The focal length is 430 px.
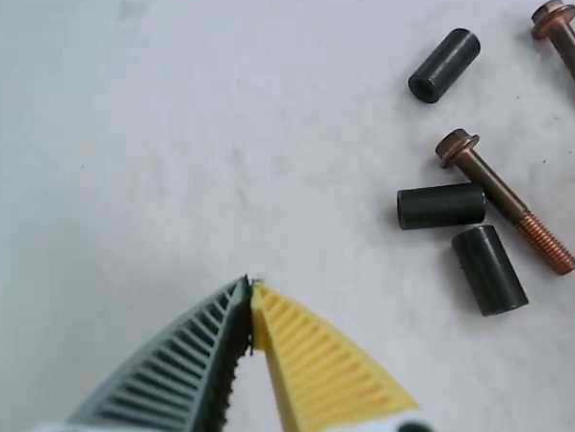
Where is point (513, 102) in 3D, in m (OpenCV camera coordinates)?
(0.109, -0.054, 0.213)

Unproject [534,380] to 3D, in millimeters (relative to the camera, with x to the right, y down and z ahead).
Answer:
(95, 63, 168)

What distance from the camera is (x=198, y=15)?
0.272 meters

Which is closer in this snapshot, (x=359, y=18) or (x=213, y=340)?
(x=213, y=340)

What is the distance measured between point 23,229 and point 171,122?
0.335 ft

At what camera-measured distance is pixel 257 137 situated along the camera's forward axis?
23.3 centimetres

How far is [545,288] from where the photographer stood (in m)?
0.179

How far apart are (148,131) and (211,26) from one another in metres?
0.077

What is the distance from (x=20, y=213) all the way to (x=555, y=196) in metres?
0.274

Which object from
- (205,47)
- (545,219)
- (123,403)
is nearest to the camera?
(123,403)

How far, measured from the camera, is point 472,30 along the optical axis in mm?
229

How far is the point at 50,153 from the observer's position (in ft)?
0.846

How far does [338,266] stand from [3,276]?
0.594 ft

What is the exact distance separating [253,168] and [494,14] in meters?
0.149

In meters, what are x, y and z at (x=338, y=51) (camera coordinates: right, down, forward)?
(0.028, -0.090, 0.241)

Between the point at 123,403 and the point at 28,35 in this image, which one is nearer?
the point at 123,403

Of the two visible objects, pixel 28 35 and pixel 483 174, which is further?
pixel 28 35

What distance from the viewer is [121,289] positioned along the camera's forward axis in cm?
21.6

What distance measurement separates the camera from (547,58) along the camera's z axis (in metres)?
0.217

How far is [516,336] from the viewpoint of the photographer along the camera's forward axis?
0.175 meters

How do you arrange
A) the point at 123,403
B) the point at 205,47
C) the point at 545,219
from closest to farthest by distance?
1. the point at 123,403
2. the point at 545,219
3. the point at 205,47

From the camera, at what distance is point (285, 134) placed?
0.758 feet

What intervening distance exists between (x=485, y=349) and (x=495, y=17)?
0.550ft
